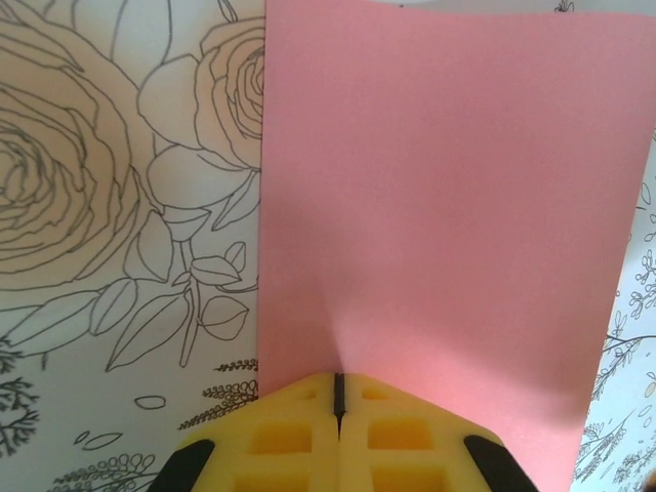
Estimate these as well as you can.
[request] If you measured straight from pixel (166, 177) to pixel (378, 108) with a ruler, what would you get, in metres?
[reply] Roughly 0.043 metres in a straight line.
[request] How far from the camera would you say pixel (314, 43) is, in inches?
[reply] Estimated at 2.8 inches.
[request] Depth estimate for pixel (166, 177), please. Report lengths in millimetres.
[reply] Somewhere near 66 millimetres.
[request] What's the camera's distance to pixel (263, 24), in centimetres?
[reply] I'd estimate 6.7 centimetres.
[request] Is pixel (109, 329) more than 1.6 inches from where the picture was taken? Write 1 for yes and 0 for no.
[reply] 1
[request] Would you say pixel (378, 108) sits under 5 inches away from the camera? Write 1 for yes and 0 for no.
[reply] 1
